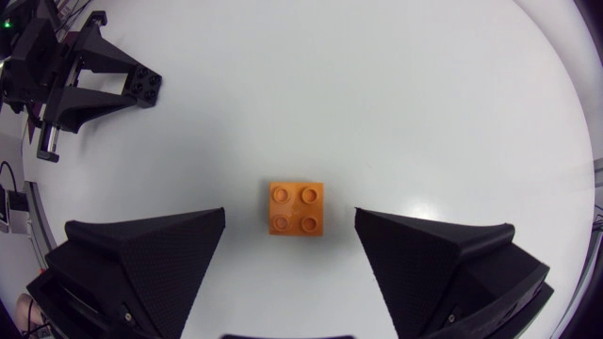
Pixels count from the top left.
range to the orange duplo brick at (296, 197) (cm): 12.2
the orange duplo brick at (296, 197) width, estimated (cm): 3.0
